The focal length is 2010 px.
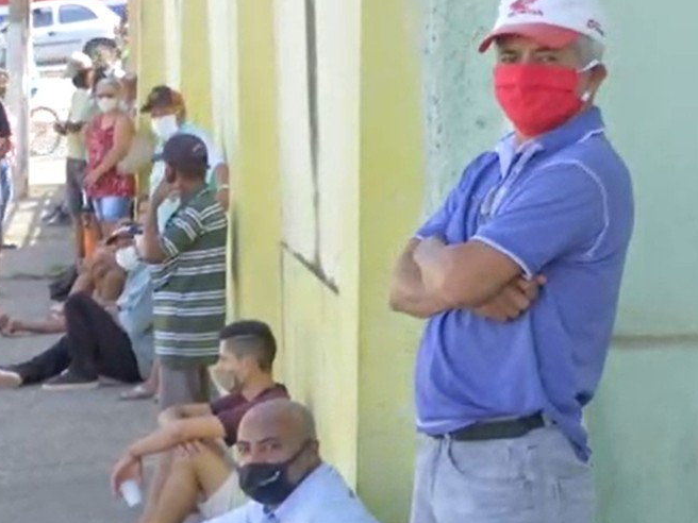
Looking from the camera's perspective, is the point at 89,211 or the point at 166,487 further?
the point at 89,211

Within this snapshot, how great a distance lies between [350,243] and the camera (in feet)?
18.6

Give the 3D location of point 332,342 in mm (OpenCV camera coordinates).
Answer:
(-51, 253, 6247)

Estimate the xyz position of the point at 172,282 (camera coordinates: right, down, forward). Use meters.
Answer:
(-0.76, 0.09, 8.68)

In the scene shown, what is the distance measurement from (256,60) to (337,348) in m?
2.96

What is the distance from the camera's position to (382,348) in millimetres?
5512

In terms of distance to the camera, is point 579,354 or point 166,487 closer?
point 579,354

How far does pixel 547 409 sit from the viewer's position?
3736mm

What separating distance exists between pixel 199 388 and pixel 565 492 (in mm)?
5045

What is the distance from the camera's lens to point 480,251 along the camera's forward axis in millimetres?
3660

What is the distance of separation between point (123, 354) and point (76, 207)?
5087 mm

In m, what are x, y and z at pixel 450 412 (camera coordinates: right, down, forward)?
(0.19, 0.28, 3.78)

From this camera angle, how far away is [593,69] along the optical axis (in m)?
3.73

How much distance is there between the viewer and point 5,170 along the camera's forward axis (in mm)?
15702

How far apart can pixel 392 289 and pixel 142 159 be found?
9556 mm

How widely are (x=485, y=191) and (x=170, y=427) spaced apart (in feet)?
9.80

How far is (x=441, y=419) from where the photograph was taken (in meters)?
3.79

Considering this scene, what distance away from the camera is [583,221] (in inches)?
143

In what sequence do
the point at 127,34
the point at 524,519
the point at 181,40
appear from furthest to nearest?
the point at 127,34 > the point at 181,40 > the point at 524,519

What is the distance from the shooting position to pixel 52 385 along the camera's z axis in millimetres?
10883

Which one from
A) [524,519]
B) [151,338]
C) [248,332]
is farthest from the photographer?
[151,338]

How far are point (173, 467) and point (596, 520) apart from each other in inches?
85.8

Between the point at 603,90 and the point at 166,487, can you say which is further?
the point at 166,487
